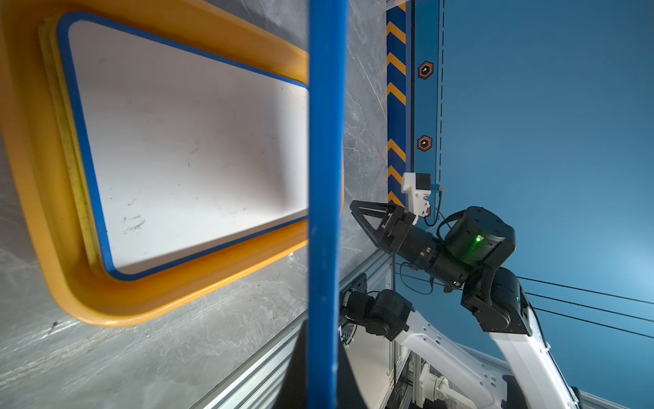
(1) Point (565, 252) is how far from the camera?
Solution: 54.6 centimetres
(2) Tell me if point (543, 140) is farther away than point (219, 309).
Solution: Yes
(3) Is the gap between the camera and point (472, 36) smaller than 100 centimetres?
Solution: Yes
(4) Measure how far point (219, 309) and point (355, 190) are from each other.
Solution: 38.8 centimetres
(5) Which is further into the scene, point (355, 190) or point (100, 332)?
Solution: Point (355, 190)
